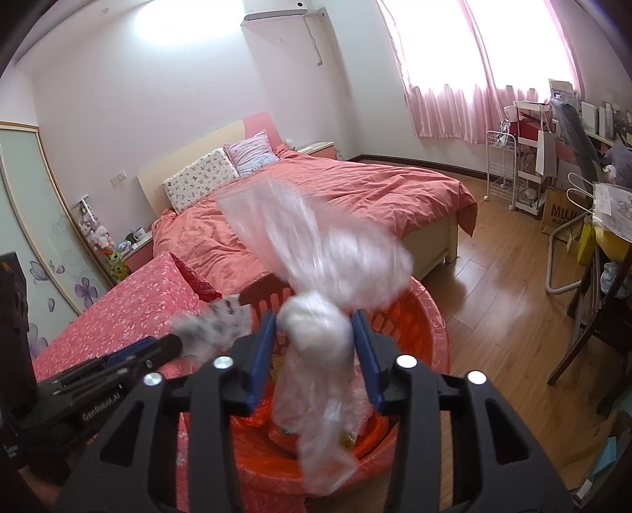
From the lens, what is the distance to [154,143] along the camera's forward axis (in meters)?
1.791

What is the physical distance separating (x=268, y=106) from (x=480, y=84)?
211.3 cm

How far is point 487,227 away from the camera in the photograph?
128.7 cm

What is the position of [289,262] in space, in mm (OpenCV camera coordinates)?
(-14, 2, 134)

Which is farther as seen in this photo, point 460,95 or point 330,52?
point 330,52

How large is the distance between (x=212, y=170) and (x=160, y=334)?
81.61 inches

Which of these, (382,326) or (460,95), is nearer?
(382,326)

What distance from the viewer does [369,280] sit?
0.135m

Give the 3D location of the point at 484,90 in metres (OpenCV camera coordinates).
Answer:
(1.344, -1.328, 1.216)

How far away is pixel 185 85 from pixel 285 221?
103.60 inches

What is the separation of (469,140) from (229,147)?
7.324 ft

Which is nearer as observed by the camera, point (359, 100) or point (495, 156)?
point (495, 156)

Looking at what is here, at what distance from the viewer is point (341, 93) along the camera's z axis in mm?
2584

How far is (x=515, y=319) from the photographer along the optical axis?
2.534 feet

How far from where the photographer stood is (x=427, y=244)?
1000 millimetres

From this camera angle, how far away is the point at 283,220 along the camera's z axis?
0.468 feet

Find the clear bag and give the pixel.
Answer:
(316, 327)

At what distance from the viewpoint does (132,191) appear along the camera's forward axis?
6.012 feet
